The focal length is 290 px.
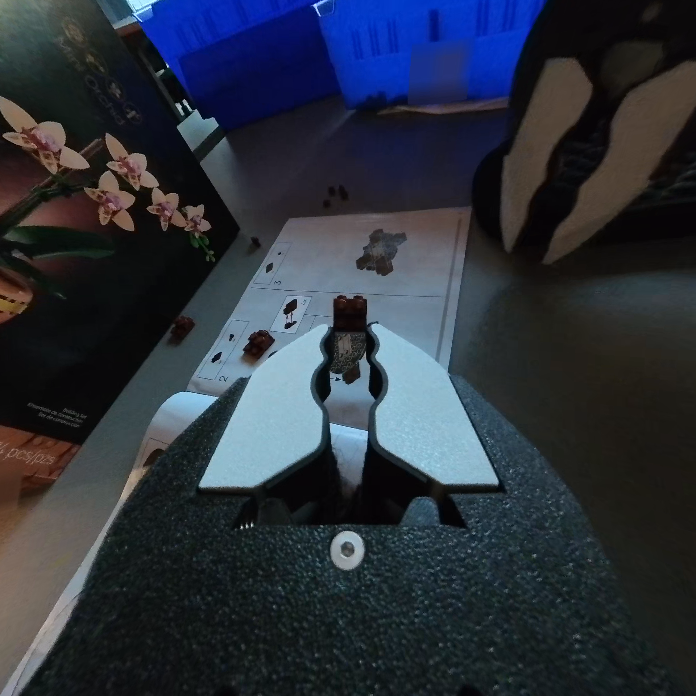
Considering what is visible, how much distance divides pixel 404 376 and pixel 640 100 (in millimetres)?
168

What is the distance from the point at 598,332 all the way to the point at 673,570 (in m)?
0.107

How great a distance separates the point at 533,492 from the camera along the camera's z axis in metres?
0.062

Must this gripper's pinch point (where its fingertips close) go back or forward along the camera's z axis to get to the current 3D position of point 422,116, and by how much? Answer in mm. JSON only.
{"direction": "forward", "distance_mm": 214}

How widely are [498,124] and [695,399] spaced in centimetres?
30.7

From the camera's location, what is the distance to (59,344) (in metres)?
0.189

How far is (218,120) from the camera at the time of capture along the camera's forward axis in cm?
49.5

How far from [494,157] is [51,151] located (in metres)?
0.311

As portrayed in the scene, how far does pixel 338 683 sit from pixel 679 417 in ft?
0.583

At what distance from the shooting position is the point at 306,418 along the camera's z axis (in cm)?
8.0

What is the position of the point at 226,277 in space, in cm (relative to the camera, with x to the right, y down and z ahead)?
(-11.6, -6.7, 27.8)

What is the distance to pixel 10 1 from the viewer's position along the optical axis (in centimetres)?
15.0

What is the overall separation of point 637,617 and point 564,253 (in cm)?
16.8

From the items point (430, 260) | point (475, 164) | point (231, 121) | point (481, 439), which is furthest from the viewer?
point (231, 121)

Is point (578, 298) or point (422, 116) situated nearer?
point (578, 298)

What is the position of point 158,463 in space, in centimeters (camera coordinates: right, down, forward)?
(-4.5, 2.7, 6.9)

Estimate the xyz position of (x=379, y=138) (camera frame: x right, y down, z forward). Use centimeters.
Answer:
(3.8, -25.4, 35.4)

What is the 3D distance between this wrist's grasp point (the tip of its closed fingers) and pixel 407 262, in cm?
11.1

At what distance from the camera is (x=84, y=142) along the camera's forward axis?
0.184 metres

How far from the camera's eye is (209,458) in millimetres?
70

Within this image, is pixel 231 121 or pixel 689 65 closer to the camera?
pixel 689 65

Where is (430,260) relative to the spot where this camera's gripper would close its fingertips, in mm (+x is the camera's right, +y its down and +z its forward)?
(63, -58, 79)

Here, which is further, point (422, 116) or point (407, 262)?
point (422, 116)

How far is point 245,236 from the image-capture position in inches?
12.16

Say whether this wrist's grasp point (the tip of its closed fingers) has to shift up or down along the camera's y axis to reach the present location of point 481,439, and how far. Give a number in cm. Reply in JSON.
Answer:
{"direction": "down", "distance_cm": 3.2}

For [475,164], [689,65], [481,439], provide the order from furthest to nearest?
[475,164]
[689,65]
[481,439]

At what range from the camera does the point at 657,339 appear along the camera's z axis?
151 millimetres
